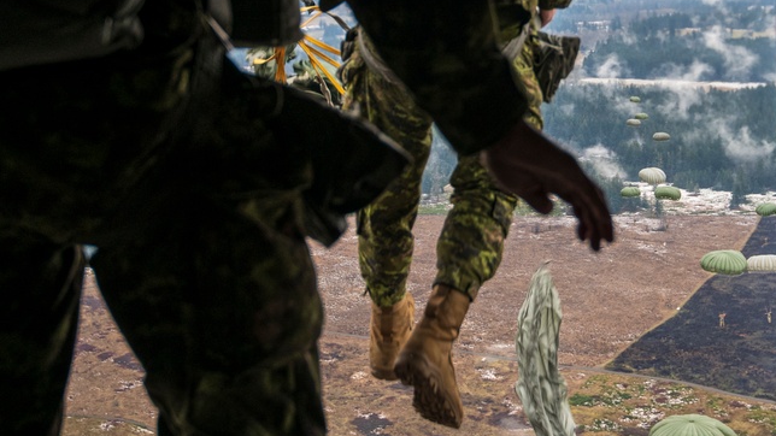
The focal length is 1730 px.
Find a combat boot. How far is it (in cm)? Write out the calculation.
Location: (435, 357)
Edges: (431, 420), (441, 284)
Size in the image = √((441 - 431)² + (420 - 284)²) = 136 px
True size ≈ 34.1 cm
Distance = focal length × true size / size in the image = 1730 × 34.1 / 136 = 433.8 cm
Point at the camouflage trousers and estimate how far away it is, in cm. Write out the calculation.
Location: (404, 194)
Edges: (365, 35), (445, 283)
Size in the image = √((445 - 365)² + (283 - 35)²) = 261 px
True size ≈ 67.8 cm
Distance = focal length × true size / size in the image = 1730 × 67.8 / 261 = 449.4 cm
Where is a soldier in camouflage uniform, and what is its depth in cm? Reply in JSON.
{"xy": [472, 189], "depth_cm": 448.1}
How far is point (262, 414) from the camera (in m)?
2.625
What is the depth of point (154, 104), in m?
2.604
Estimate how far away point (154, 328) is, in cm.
265.6
